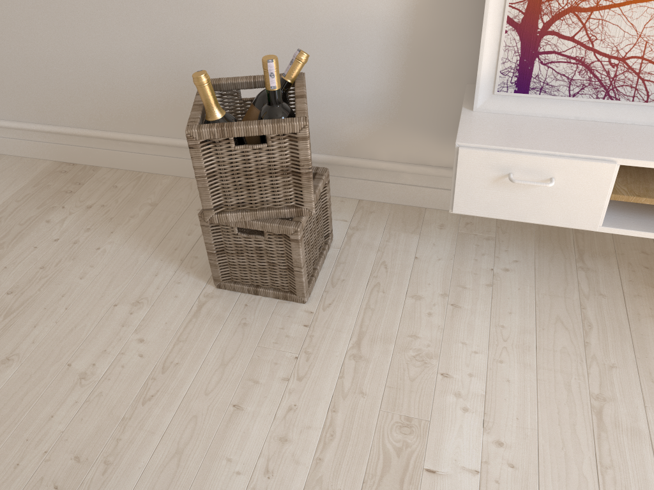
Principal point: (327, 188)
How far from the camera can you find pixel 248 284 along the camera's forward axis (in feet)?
5.13

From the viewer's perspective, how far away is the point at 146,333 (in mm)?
1476

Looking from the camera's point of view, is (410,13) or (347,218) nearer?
(410,13)

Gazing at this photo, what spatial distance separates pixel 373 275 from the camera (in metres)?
1.61

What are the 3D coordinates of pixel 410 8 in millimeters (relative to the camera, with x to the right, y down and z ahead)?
(222, -479, 1502)

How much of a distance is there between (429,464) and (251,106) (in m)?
0.92

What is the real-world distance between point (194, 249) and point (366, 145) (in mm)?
627

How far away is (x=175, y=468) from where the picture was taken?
118cm

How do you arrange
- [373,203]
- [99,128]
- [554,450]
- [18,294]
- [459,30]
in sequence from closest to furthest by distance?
[554,450] → [459,30] → [18,294] → [373,203] → [99,128]

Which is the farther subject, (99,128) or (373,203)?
(99,128)

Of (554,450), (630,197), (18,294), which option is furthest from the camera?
(18,294)

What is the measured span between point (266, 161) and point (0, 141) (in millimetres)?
1475

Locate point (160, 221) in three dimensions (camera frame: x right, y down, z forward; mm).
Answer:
(-549, 110, 1860)

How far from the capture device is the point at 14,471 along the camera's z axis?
119 cm

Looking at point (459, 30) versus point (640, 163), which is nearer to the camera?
point (640, 163)

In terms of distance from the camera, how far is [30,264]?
1.72 meters

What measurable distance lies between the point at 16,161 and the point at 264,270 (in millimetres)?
1313

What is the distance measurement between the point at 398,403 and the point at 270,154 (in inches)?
25.1

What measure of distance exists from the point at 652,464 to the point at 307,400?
2.36 feet

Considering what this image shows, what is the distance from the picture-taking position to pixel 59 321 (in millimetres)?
1525

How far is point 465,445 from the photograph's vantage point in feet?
3.88

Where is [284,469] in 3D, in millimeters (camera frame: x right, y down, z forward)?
(-87, 581, 1161)

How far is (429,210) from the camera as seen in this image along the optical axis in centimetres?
183
